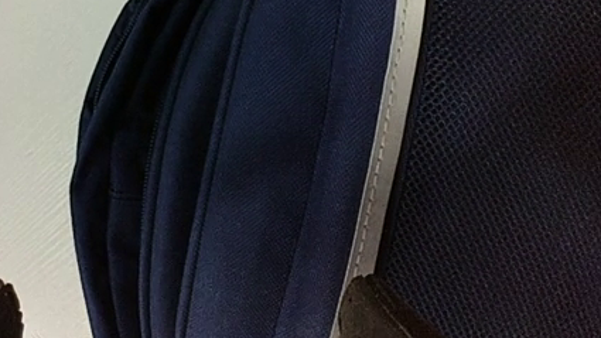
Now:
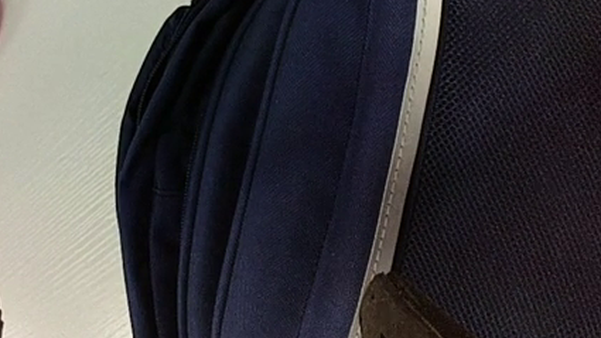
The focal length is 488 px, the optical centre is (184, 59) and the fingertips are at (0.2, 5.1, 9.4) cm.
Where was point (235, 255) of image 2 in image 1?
[195, 269]
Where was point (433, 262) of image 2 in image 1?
[420, 278]
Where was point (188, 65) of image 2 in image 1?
[143, 54]
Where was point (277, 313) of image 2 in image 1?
[244, 333]
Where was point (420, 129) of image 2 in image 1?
[404, 126]
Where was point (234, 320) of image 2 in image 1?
out of view
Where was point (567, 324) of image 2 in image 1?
out of view
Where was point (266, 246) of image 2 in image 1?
[229, 260]
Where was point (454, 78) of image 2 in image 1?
[443, 65]
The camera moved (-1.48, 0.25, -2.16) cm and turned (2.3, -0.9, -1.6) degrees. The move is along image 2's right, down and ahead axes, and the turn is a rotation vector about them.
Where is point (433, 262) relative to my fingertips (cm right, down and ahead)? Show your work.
Match in image 1: (420, 278)
Lens distortion: large, but it has little effect on this depth
Corrected for the turn = (420, 278) rotated by (-2.3, 0.9, 1.6) degrees = (428, 311)
Disparity in y = 311 − 262 = 49 px
Pixels from centre = 311 − 59 = 252 px
Depth = (focal length × move down − pixels from centre × move ahead) ÷ disparity = (488 × 0.25 − 252 × (-2.16)) ÷ 49 = (122 − (-544.32)) ÷ 49 = 666.32 ÷ 49 = 13.6 cm
Right of the camera ≈ 8.1 cm
Down from the camera ≈ 6.6 cm
Offset = (right, down, depth) − fingertips = (8.1, 6.6, 13.6) − (0.2, 5.1, 9.4) = (7.9, 1.5, 4.2) cm
Is that point where the fingertips would close? no
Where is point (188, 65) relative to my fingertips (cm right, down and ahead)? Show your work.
Match in image 1: (143, 54)
Lens distortion: small
Corrected for the turn = (143, 54) rotated by (-2.3, 0.9, 1.6) degrees = (151, 73)
Disparity in x = 151 − 188 = -37 px
Pixels from centre = 151 − 184 = -33 px
Depth = (focal length × move right − pixels from centre × move ahead) ÷ disparity = (488 × (-1.48) − (-33) × (-2.16)) ÷ (-37) = (-722.24 − 71.28) ÷ (-37) = -793.52 ÷ (-37) = 21.4 cm
Right of the camera = (x − centre x) × depth ÷ focal length = (188 − 184) × 21.4 ÷ 488 = 0.2 cm
Down from the camera = (y − centre y) × depth ÷ focal length = (65 − 59) × 21.4 ÷ 488 = 0.3 cm
Offset = (right, down, depth) − fingertips = (0.2, 0.3, 21.4) − (0.2, 5.1, 9.4) = (0.0, -4.8, 12.0) cm
Is that point where the fingertips would close? no
